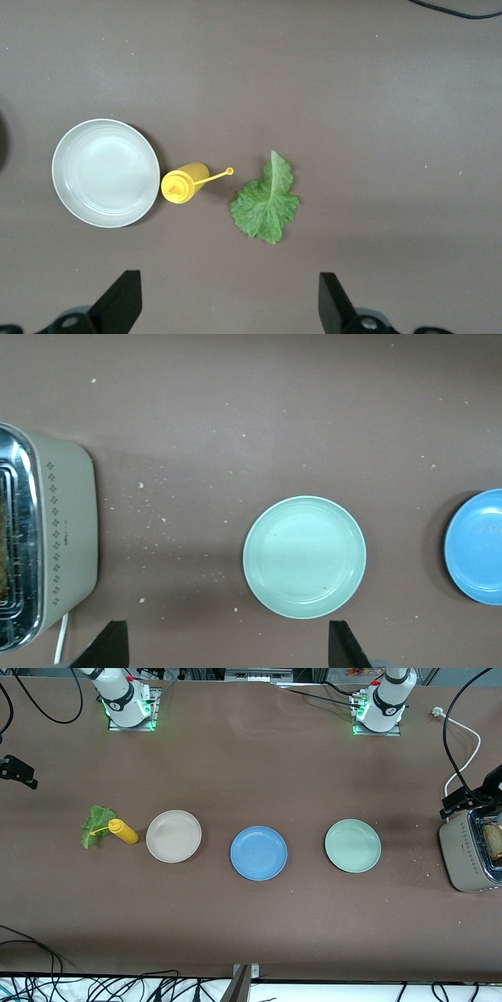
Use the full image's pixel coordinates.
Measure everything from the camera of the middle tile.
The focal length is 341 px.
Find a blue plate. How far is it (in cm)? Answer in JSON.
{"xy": [493, 546], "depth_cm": 58.2}
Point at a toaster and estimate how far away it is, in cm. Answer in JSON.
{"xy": [60, 531], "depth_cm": 40.0}
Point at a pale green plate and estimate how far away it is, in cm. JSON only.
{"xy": [305, 557], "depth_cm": 56.0}
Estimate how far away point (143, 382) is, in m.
0.53
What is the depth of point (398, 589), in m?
0.58
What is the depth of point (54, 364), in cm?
52.0
